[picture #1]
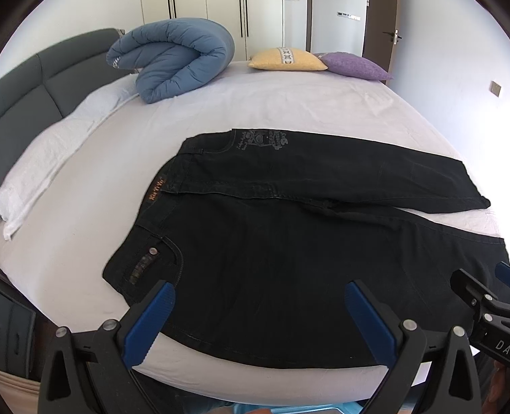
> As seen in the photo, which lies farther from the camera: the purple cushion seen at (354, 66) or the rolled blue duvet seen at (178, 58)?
The purple cushion.
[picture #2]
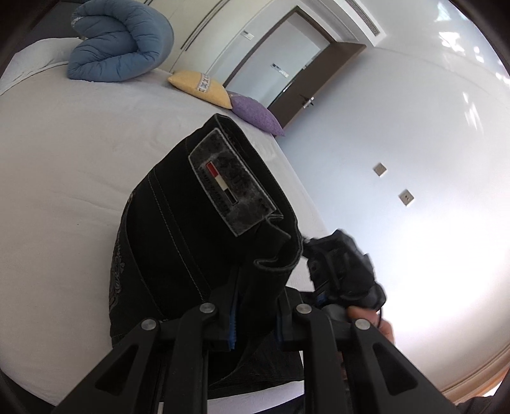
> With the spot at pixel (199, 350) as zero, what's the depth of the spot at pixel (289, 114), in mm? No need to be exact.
2195 mm.
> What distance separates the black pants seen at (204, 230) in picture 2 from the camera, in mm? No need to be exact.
122 mm.
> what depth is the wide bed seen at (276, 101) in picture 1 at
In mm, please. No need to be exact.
591 mm.
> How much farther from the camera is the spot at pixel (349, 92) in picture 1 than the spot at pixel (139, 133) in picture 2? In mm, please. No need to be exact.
253 mm.
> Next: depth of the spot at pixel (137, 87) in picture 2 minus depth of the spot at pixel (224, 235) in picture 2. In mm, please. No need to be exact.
491 mm.
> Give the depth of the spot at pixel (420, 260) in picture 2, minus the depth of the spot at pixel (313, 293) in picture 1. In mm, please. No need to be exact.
827 mm.
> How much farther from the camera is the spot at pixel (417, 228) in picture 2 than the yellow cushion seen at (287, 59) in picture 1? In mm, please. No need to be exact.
145 mm.
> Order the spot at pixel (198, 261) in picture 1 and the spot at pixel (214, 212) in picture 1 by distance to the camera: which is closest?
The spot at pixel (198, 261) in picture 1.
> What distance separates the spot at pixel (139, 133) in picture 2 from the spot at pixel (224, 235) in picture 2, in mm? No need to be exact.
496 mm.
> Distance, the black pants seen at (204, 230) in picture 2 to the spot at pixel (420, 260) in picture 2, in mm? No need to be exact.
1590 mm.
